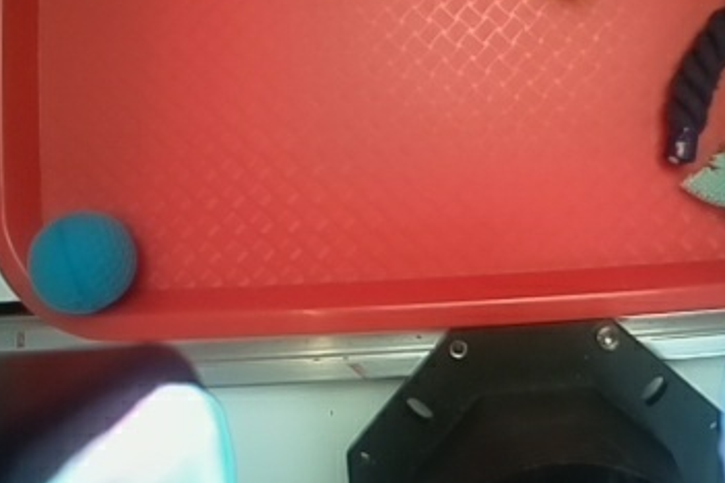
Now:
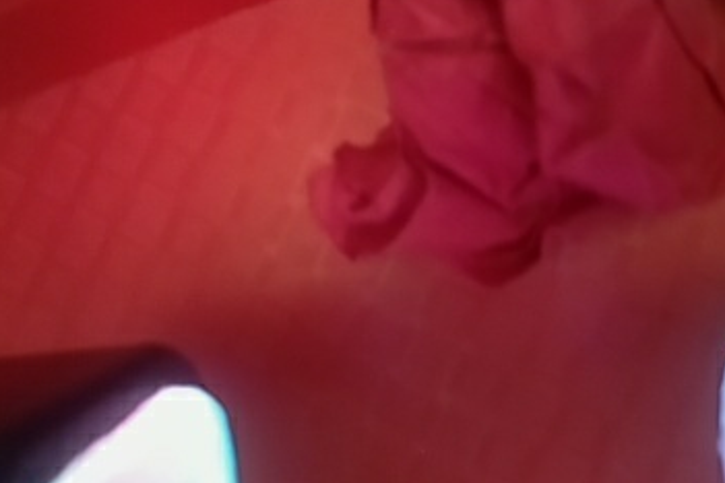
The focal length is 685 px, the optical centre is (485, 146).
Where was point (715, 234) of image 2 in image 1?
out of view
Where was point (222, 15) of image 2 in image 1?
out of view
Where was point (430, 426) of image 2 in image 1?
out of view
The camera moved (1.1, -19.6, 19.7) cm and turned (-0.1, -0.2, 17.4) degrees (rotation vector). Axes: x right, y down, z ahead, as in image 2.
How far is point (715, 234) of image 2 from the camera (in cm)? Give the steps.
Match in image 1: out of view, so can't triangulate
Depth by eye ≈ 10.1 cm
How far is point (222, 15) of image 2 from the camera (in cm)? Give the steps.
Match in image 1: out of view, so can't triangulate
Depth by eye ≈ 10.5 cm
